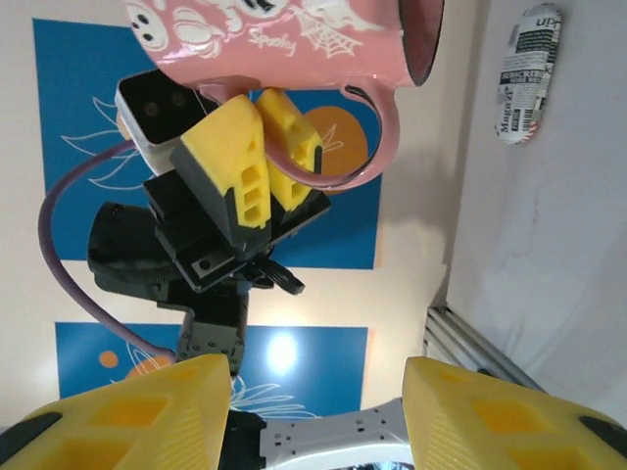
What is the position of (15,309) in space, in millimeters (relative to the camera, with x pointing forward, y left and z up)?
(723, 562, -142)

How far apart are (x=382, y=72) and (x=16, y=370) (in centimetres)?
91.6

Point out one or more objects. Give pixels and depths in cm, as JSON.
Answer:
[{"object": "handle", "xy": [384, 137], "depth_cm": 14.8}]

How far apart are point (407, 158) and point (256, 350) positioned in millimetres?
483

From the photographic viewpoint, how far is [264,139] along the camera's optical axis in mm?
172

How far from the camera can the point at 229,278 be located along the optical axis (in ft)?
0.95

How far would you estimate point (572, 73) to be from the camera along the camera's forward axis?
1.427 ft

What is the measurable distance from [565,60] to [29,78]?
0.81 metres

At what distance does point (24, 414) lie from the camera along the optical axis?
0.77 metres

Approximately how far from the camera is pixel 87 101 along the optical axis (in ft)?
2.18

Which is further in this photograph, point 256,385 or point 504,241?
point 256,385

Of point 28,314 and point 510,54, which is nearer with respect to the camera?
point 510,54

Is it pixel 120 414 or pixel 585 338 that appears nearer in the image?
pixel 120 414

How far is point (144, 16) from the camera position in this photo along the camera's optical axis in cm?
14.8

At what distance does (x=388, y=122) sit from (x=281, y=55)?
4.8cm

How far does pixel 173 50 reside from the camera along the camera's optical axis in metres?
0.16

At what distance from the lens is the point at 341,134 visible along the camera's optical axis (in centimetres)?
71.3

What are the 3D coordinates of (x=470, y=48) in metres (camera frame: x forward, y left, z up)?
(0.709, -0.296, 0.347)
